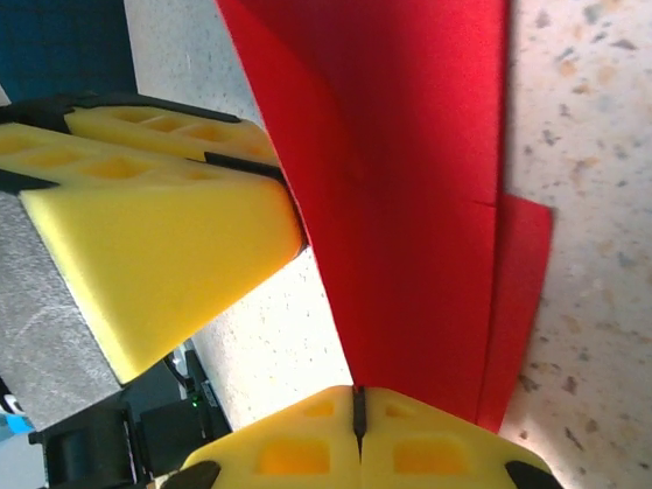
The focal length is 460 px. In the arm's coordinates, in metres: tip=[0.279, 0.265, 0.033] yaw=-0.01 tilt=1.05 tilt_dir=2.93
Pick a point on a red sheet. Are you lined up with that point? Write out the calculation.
Red sheet: pixel (372, 55)
Spot straight below the gripper: (427, 386)
Gap right in the image ≈ -0.017 m
Gap up in the image ≈ 0.069 m
Image right, in the arm's axes = (cos(yaw), sin(yaw)) = (cos(-0.01), sin(-0.01)) = (1.000, -0.010)
Image up, in the arm's axes = (-sin(yaw), cos(yaw)) = (0.010, 1.000)
Move = gap right * image right + gap up * image up = -0.017 * (1.000, -0.010) + 0.069 * (0.010, 1.000) = (-0.016, 0.069) m
Goal = tip + move = (0.279, 0.265) + (-0.016, 0.069) = (0.263, 0.334) m
Length of the move = sqrt((-0.016)^2 + 0.069^2) = 0.071 m
Lined up (within 0.02 m)? 0.071 >= 0.02, so no
